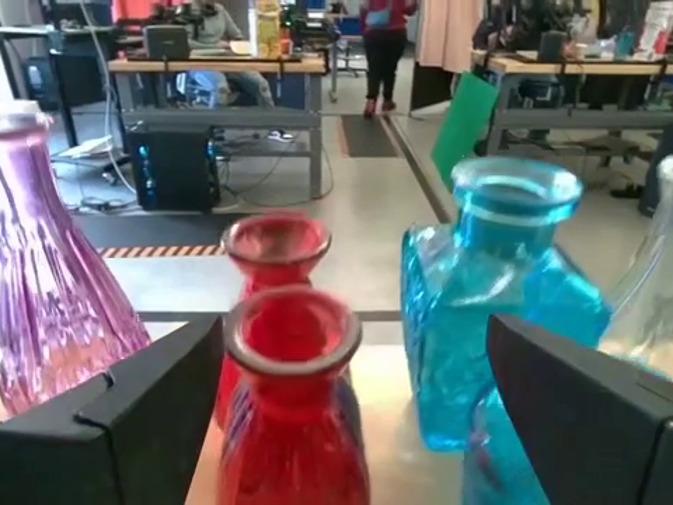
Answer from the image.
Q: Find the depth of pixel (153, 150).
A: 105.1 in
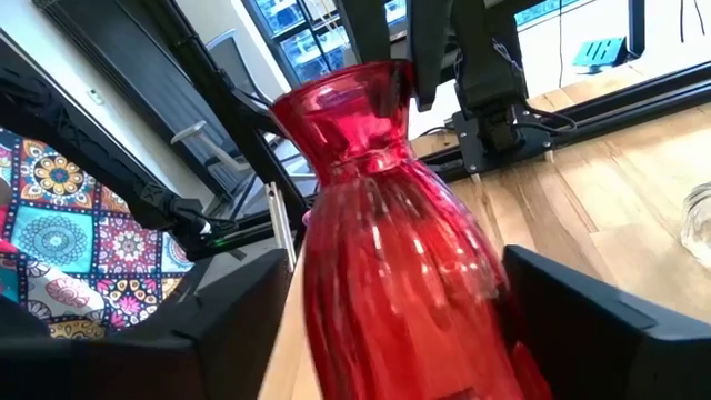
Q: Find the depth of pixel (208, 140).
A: 87.2 in
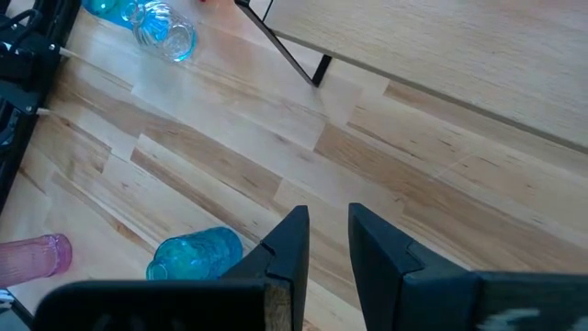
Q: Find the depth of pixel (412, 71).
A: 7.1 in
